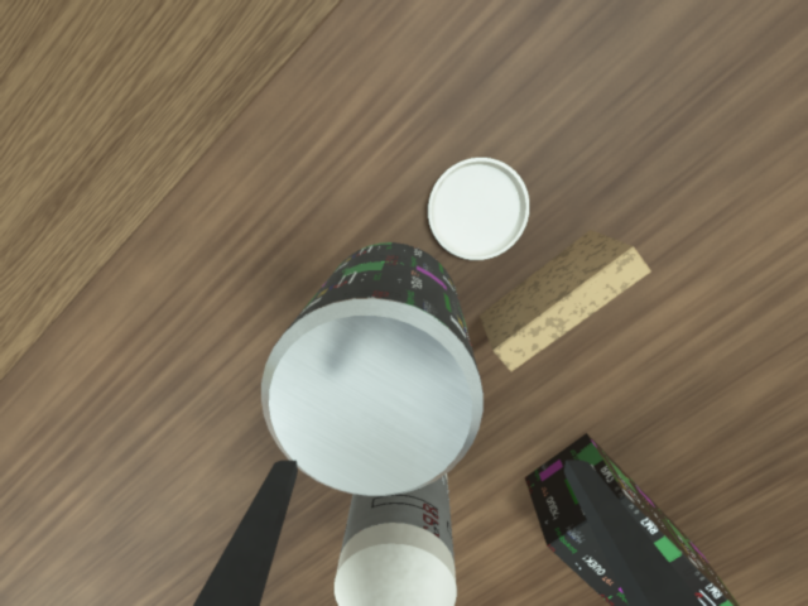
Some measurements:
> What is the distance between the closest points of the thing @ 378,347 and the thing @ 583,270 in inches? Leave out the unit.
0.5
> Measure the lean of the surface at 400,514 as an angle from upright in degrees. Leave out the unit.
0
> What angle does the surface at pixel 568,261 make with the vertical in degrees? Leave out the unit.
0
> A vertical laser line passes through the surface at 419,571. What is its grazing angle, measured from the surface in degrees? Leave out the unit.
33
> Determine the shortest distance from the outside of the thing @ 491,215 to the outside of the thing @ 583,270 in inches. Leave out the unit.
0.9
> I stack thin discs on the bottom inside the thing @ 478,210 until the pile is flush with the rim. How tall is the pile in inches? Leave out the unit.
0.3
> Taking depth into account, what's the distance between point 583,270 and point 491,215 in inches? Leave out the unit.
2.2
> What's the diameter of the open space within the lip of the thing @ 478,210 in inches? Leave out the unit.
1.9
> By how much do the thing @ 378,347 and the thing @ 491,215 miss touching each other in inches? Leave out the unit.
0.3
